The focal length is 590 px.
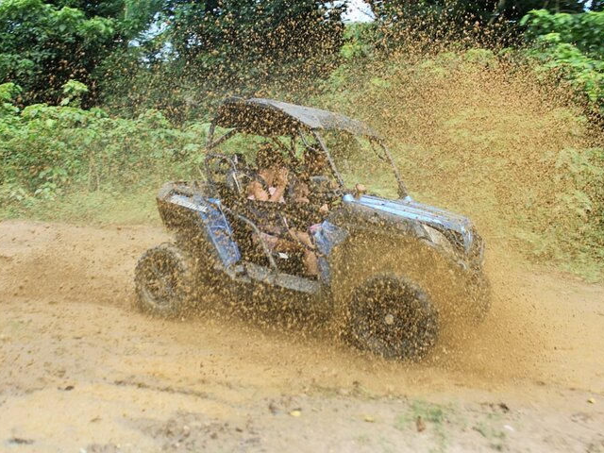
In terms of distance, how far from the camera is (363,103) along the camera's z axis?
36.7 ft

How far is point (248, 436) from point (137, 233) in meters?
6.60

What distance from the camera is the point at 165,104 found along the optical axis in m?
14.9

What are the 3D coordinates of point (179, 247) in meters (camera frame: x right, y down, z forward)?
(-1.15, 0.20, 5.57)

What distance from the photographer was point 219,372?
428 cm

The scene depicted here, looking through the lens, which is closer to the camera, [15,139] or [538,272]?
[538,272]

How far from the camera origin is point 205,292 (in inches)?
214

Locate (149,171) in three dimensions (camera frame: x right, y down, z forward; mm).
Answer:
(-3070, -1112, 11965)

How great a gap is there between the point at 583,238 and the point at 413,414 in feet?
17.3

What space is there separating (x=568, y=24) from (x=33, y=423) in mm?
9616

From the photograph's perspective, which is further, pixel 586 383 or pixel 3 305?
pixel 3 305

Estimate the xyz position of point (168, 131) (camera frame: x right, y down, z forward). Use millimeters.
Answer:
(-2744, -1949, 12205)

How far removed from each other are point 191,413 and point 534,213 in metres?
6.20

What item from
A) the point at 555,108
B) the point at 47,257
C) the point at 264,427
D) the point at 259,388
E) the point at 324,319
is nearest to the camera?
the point at 264,427

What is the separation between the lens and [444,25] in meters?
11.2

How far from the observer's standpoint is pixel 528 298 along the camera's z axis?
21.0 ft

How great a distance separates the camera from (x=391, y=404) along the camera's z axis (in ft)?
12.5

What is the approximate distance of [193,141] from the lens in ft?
39.2

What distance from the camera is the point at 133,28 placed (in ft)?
49.7

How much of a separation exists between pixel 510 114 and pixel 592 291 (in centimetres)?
336

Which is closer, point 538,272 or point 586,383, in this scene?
point 586,383

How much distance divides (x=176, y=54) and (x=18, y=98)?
401cm

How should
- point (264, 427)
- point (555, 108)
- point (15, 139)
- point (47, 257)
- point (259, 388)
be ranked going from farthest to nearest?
point (15, 139) → point (555, 108) → point (47, 257) → point (259, 388) → point (264, 427)
